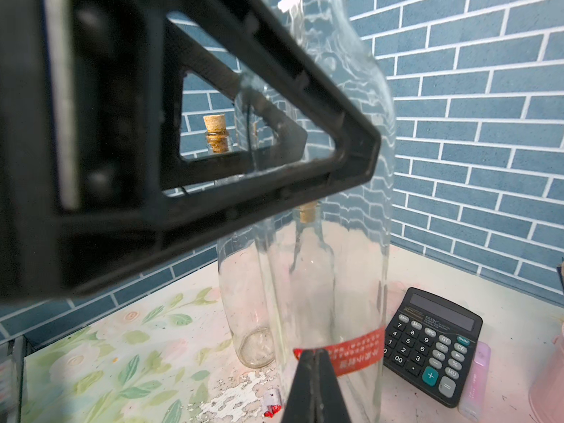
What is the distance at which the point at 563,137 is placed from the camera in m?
0.359

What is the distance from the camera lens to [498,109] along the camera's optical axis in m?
0.417

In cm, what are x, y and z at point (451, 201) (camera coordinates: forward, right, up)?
(52.3, 39.2, 2.0)

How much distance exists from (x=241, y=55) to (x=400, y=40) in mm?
618

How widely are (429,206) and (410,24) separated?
0.373 metres

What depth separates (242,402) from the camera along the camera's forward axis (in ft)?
1.123

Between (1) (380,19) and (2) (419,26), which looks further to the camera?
(1) (380,19)

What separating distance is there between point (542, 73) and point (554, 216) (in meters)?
0.232

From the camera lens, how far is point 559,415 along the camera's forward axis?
0.243 m

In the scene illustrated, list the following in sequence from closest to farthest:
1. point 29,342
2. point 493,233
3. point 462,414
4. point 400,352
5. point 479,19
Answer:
point 462,414, point 400,352, point 479,19, point 493,233, point 29,342

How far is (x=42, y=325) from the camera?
52.3 cm

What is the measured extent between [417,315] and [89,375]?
0.544m

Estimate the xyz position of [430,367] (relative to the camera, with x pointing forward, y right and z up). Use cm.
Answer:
(32.3, 21.5, -21.0)

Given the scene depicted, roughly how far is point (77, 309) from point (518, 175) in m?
0.918

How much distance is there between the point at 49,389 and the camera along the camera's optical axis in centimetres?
40.6

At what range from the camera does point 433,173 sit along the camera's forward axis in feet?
1.768

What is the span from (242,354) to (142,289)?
35.8cm

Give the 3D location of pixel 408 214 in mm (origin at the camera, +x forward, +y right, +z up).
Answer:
(622, 342, -9)

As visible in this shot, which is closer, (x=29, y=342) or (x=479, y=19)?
(x=479, y=19)

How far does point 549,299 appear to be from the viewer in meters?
0.422

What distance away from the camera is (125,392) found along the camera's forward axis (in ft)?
1.249

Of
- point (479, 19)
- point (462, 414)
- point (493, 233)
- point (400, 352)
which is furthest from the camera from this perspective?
point (493, 233)
